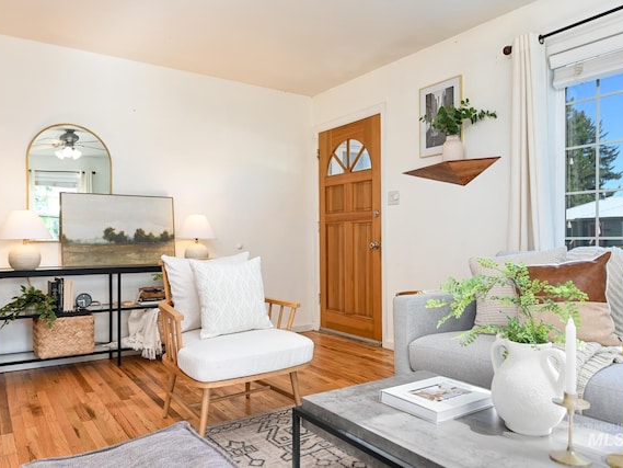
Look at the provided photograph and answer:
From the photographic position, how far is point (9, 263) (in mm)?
3400

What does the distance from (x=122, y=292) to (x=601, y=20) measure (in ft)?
12.9

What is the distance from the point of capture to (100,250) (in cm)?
382

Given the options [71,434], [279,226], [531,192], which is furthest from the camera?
[279,226]

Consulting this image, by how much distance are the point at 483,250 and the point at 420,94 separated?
141 cm

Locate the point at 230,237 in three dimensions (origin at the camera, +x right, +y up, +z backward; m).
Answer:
(-0.80, -0.03, -4.60)

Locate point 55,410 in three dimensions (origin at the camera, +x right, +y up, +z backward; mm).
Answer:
(-1480, -1018, -2664)

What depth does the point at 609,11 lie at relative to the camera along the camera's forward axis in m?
2.70

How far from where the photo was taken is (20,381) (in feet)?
10.6

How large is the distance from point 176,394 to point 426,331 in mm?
1605

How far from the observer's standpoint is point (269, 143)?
16.0 feet

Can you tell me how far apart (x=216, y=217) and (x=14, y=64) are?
203 centimetres

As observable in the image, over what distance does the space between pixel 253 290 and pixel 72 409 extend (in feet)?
4.13

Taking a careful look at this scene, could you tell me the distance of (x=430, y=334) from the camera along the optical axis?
2.47 meters

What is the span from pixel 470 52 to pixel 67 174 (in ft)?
10.8

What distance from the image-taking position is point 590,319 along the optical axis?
2.00 m

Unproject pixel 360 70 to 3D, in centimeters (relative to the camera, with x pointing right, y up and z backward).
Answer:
(46, 153, -438)

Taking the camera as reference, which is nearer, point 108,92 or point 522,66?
point 522,66

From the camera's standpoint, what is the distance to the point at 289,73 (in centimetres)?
444

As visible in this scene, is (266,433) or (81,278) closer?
(266,433)

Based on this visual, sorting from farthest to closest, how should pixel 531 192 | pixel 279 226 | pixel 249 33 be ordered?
pixel 279 226 → pixel 249 33 → pixel 531 192

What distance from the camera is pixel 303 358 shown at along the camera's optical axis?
2461 millimetres
